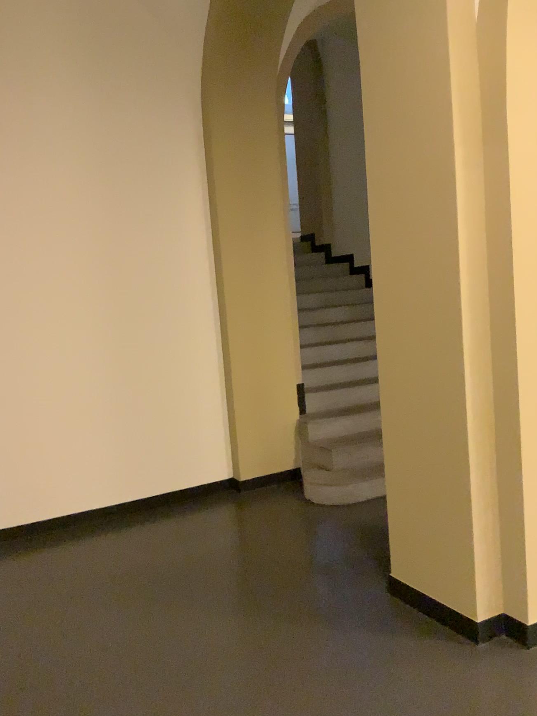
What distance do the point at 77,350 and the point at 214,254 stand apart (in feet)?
3.92

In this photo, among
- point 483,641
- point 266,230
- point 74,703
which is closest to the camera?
point 74,703

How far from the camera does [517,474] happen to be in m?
2.57

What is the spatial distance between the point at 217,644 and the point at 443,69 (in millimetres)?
2456

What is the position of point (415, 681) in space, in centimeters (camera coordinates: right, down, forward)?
(54, 118, 242)

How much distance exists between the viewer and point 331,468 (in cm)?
463

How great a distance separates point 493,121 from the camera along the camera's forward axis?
2474mm

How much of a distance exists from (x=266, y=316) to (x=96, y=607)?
8.16 ft

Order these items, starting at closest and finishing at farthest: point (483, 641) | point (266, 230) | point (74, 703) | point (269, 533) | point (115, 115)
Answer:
point (74, 703)
point (483, 641)
point (269, 533)
point (115, 115)
point (266, 230)

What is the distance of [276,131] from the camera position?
15.9 ft

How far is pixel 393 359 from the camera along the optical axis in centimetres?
294

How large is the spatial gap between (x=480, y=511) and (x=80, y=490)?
282 cm

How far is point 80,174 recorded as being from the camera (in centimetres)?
435

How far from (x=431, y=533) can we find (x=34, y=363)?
2.73m

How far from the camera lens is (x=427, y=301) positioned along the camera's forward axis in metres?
2.71

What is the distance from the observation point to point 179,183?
4.69 m

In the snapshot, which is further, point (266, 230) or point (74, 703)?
point (266, 230)

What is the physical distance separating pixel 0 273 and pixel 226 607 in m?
2.49

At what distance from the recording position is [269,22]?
457 centimetres

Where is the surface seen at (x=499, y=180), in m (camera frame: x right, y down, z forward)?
(0.86, -0.67, 2.48)

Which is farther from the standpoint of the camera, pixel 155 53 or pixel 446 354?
pixel 155 53

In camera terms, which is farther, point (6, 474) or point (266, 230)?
point (266, 230)

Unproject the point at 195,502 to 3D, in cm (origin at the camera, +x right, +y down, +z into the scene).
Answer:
(-52, 103, 470)
